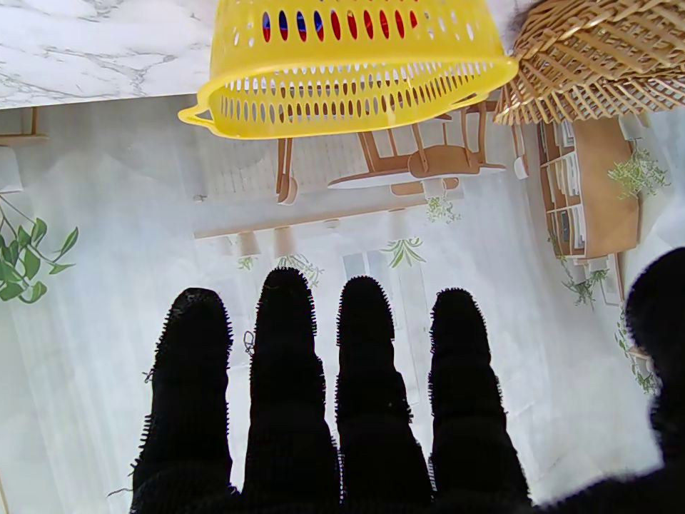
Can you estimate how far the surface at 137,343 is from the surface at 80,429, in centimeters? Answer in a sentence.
Taking depth into account, the surface at 80,429 and the surface at 137,343 are 14.2 centimeters apart.
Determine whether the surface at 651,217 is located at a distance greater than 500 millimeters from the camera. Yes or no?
Yes.
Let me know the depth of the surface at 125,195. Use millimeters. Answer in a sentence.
From where the picture was taken, the surface at 125,195 is about 614 millimeters away.
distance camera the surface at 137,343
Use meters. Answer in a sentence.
Along the camera's viewing axis, the surface at 137,343 is 0.611 meters out.
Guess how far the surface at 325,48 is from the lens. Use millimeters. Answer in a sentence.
The camera sees the surface at 325,48 at a depth of 157 millimeters.
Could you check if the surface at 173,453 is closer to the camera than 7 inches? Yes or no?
Yes.
